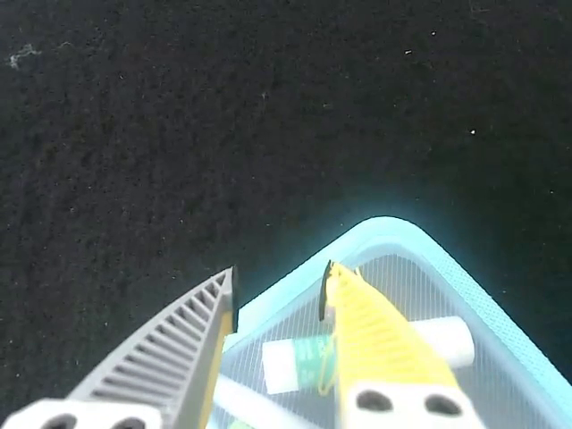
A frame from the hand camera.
- What's the depth of the surface at 527,103 in this frame? In centimeters, please.
- 22.2 centimetres
- Find the distance between the surface at 371,189 and the camera. In centimeters, please.
- 21.0 centimetres
- Find the real distance, not the image one, between the surface at 387,199 and the surface at 566,298. In centimeters, please.
- 9.1 centimetres
- closer to camera: the surface at 37,45 or the surface at 473,178?
- the surface at 473,178
- Give me the range from the camera to the surface at 208,147. In centimeters, please.
- 22.4 centimetres
- does the surface at 566,298 exceed 24 centimetres in distance from the camera
- no
- Tell me how far into the scene the surface at 387,199 sits, measured from the camera. In centimeters, please.
- 20.7 centimetres
